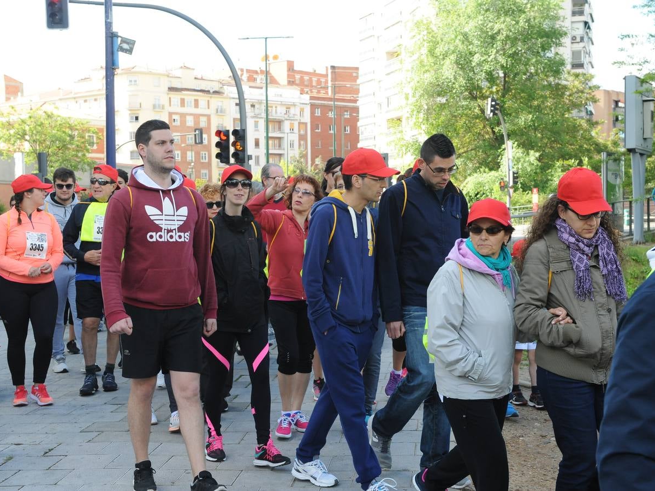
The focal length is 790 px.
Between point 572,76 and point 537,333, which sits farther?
point 572,76

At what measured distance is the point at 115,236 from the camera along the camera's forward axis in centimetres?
473

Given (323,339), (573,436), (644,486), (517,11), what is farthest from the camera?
(517,11)

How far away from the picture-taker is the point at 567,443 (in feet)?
12.3

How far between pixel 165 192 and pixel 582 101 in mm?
49308

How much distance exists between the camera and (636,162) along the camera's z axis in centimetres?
1755

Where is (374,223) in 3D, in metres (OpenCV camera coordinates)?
(0.30, -0.14, 5.14)

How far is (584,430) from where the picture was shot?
3720 millimetres

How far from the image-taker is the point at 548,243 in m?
3.98

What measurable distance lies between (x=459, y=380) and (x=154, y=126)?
2489 millimetres

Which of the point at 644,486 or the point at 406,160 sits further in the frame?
the point at 406,160

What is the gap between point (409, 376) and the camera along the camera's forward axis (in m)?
4.81

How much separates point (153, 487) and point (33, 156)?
194 ft

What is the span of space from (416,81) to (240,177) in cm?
4039

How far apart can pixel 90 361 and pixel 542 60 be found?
38657mm

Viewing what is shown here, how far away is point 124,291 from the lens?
489cm

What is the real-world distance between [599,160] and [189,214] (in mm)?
41060

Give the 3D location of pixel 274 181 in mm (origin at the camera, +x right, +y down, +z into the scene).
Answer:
(-385, -469, 5768)

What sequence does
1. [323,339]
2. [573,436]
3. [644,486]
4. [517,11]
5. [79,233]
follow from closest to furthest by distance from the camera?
[644,486] < [573,436] < [323,339] < [79,233] < [517,11]

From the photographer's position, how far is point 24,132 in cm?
5876

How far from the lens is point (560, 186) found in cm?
400

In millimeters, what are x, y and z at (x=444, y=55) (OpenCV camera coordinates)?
(6492, -10516, 43562)

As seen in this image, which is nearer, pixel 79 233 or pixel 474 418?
pixel 474 418
